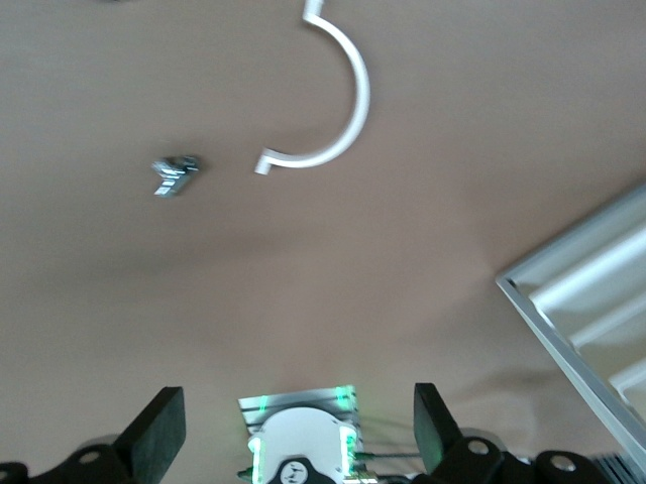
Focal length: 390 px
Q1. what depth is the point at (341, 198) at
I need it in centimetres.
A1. 49.9

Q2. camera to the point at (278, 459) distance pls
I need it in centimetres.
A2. 60.6

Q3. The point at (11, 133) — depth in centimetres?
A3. 44.6

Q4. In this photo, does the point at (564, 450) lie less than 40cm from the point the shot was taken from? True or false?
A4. False

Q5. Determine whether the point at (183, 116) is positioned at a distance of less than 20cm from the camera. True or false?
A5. False

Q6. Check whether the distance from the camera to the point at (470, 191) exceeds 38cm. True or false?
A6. True

